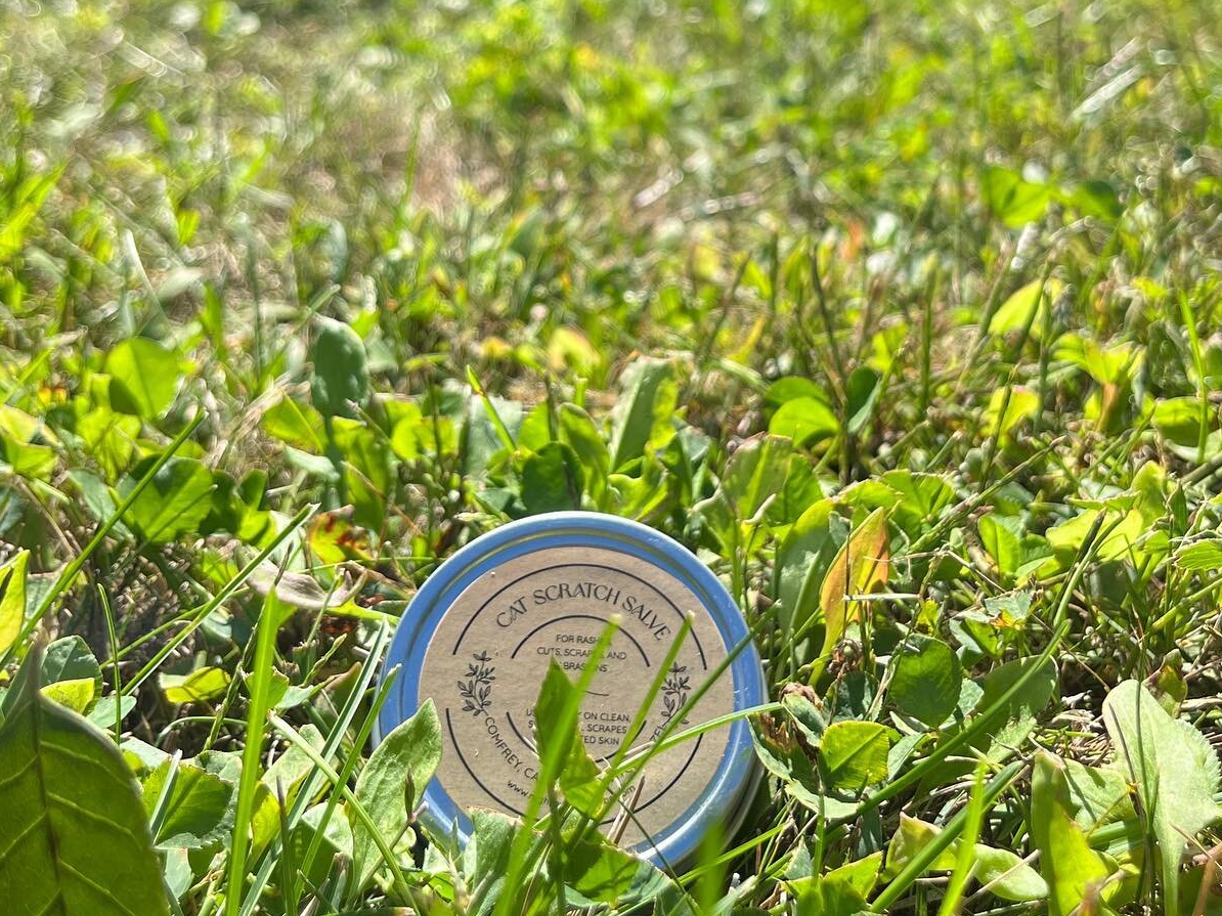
Tell me the distance between the camera and the broad green leaf at column 1163, row 783.
A. 34 centimetres B. 23 centimetres C. 15 centimetres
Answer: A
Is the blue rim of tin at a shallower depth than point column 658, row 420?
A. Yes B. No
Answer: A
20 centimetres — is the tin lid closer than that to the camera?
A. No B. Yes
Answer: A
Depth of point column 707, row 224 from the viewer?
A. 53 centimetres B. 170 centimetres C. 29 centimetres D. 94 centimetres
Answer: A
In this picture, how far from the camera is point column 869, row 662?
A. 81 centimetres B. 17 centimetres C. 37 centimetres D. 8 centimetres
Answer: C
How far into the scene is point column 599, row 595, counting from the camera?
A. 76 centimetres B. 35 centimetres
Answer: B
Using depth, how far is the blue rim of tin at column 613, row 538 from the broad green leaf at column 1163, row 783?
A. 5 centimetres B. 2 centimetres C. 10 centimetres
Answer: C
